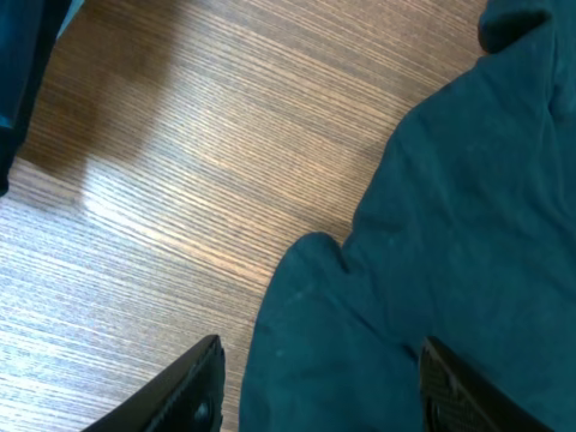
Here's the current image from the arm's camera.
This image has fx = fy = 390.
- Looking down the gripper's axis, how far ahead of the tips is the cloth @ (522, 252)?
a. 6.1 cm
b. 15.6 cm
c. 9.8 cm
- b.
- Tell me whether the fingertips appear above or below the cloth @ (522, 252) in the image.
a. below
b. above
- a.
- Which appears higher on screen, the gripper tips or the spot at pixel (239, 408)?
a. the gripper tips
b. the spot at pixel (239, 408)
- a.
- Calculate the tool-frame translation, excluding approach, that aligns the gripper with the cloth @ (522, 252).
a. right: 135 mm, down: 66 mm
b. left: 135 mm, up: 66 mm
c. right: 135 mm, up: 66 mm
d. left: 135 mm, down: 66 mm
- a.
